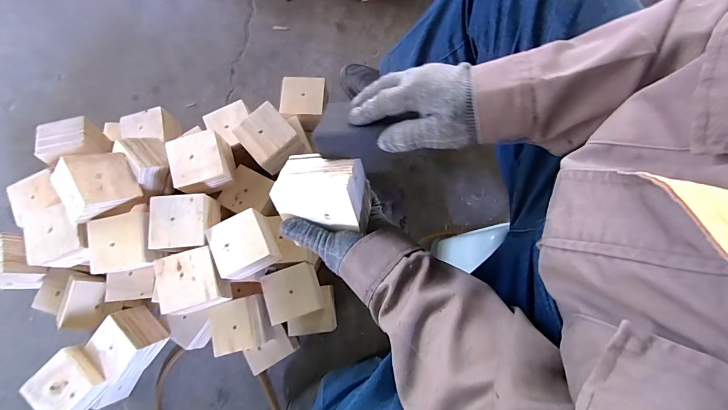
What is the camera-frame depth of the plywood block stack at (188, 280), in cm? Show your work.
Opposite edges: (158, 302), (229, 282)
Physical size across the view ≈ 13.1 cm
Apparent size = sqrt((229 - 158)^2 + (302 - 282)^2) = 74 px
Focal length ≈ 340 px
Distance from the camera = focal length * physical size / apparent size = 340 * 13.1 / 74 = 60.2 cm
